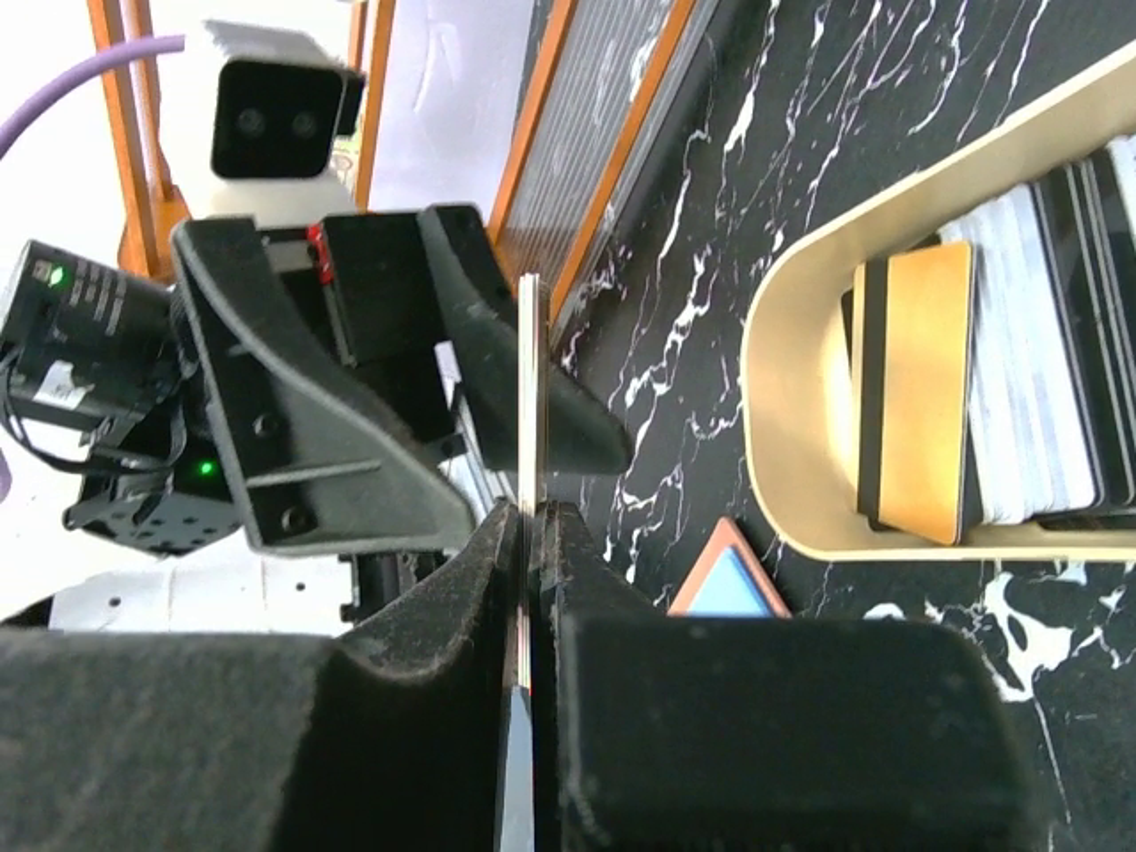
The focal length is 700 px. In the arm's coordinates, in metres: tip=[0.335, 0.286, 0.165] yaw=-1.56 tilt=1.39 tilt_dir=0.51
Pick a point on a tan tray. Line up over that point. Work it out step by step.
Tan tray: at (794, 359)
Spot straight below the gripper: (950, 518)
Gap right in the image ≈ -0.054 m
Gap up in the image ≈ 0.060 m
Image right, in the arm's axes = (cos(yaw), sin(yaw)) = (cos(-1.56), sin(-1.56)) = (0.011, -1.000)
Image up, in the arm's axes = (-sin(yaw), cos(yaw)) = (1.000, 0.011)
Move = gap right × image right + gap up × image up = -0.054 × (0.011, -1.000) + 0.060 × (1.000, 0.011) = (0.059, 0.055) m
Target = tip + move = (0.335, 0.286) + (0.059, 0.055) = (0.394, 0.341) m
Distance to move = √(0.059² + 0.055²) = 0.081 m
Lined up already (within 0.02 m)? 0.081 ≥ 0.02, so no
